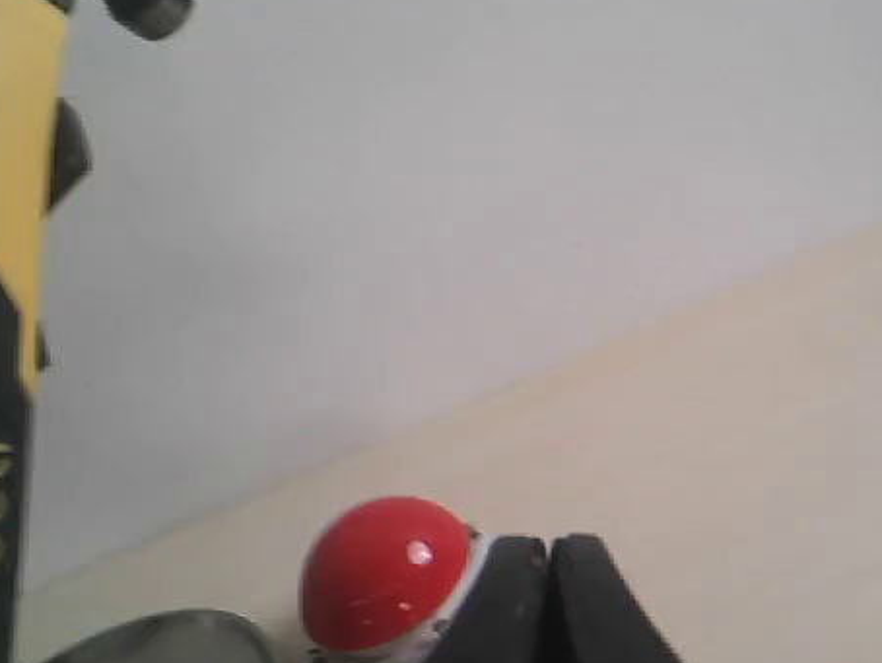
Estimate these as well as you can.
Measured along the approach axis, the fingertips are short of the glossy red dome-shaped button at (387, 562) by 291 millimeters.
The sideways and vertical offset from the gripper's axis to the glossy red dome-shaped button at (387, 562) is 70 millimeters left and 187 millimeters down.
